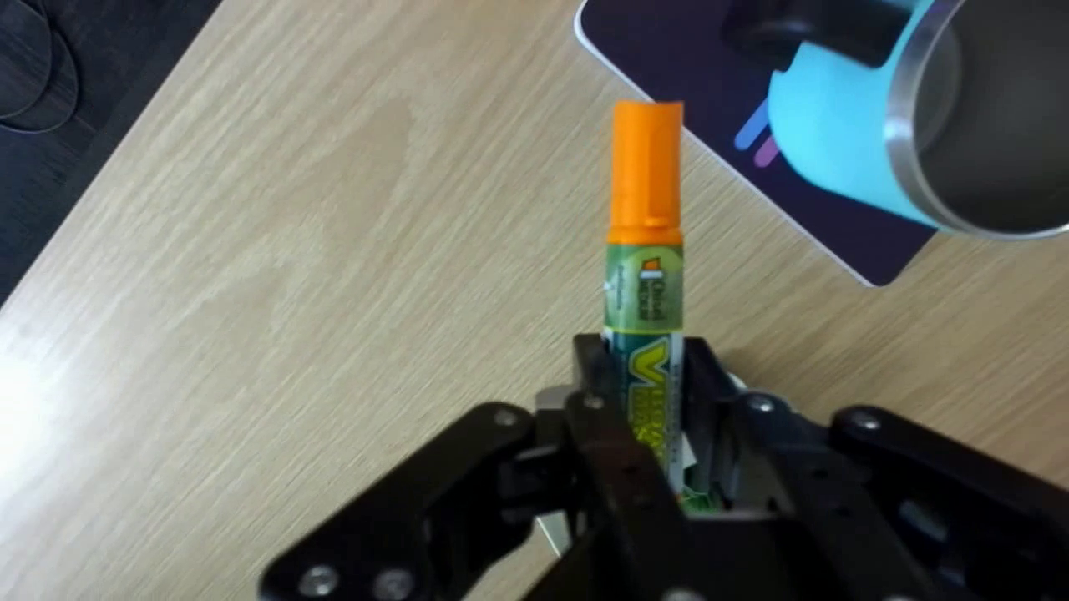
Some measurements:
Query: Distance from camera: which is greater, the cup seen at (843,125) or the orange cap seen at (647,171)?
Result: That would be the cup.
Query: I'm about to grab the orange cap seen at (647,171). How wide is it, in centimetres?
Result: That'd be about 1.7cm.
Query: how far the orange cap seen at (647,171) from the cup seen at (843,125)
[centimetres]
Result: They're about 11.7cm apart.
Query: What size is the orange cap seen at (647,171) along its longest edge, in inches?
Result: Somewhere around 1.4in.
